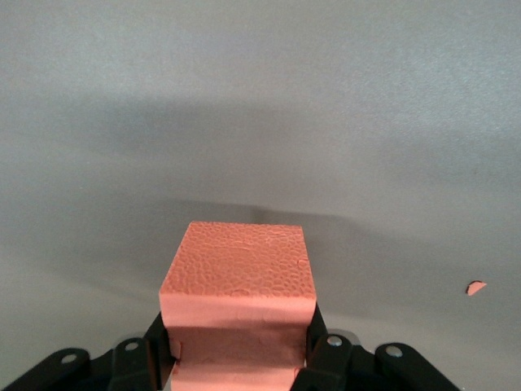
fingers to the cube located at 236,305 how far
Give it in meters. Distance is 0.044 m.
